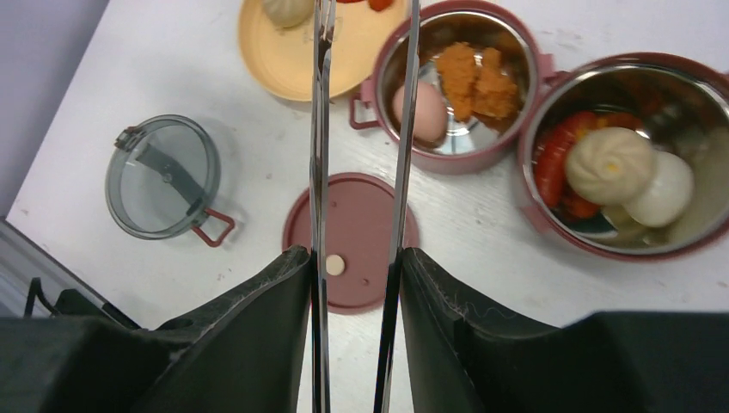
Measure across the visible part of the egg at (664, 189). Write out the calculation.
Physical size ≈ 5.5 cm
Edge pixels: (643, 224), (683, 161)
Size in the image = √((683 − 643)² + (224 − 161)²) = 75 px
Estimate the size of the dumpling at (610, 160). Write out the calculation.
Physical size ≈ 5.8 cm
Edge pixels: (610, 127), (610, 205)
Size in the image = 205 − 127 = 78 px
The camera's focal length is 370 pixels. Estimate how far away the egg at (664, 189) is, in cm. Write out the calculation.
Distance = focal length × physical size ÷ size in the image = 370 × 5.5 ÷ 75 = 27.1 cm
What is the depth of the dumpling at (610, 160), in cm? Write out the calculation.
Distance = focal length × physical size ÷ size in the image = 370 × 5.8 ÷ 78 = 27.5 cm
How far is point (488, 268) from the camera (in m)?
0.356
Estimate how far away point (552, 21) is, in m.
0.364
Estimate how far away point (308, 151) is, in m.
0.422
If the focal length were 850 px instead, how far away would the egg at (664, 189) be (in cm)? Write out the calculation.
Distance = focal length × physical size ÷ size in the image = 850 × 5.5 ÷ 75 = 62.3 cm
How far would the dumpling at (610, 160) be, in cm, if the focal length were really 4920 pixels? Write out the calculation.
Distance = focal length × physical size ÷ size in the image = 4920 × 5.8 ÷ 78 = 365.8 cm
